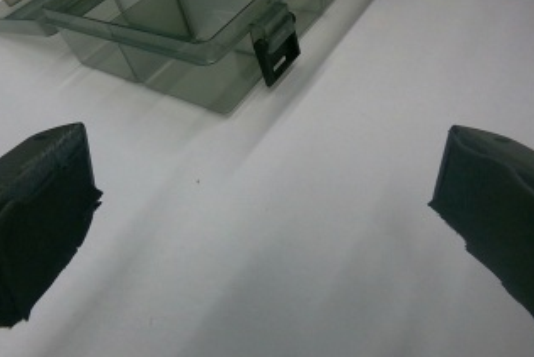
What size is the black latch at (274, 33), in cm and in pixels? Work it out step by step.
Physical size: about 3.2 cm
Endpoints: (270, 8), (281, 75)
Size in the image = sqrt((281 - 270)^2 + (75 - 8)^2) = 68 px
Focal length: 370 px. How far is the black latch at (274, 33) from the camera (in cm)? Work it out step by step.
Distance = focal length * physical size / size in the image = 370 * 3.2 / 68 = 17.4 cm
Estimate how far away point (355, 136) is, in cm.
15.4
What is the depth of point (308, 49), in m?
0.199
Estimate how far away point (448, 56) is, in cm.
17.3
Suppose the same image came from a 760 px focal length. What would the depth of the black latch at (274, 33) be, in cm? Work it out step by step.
Distance = focal length * physical size / size in the image = 760 * 3.2 / 68 = 35.8 cm
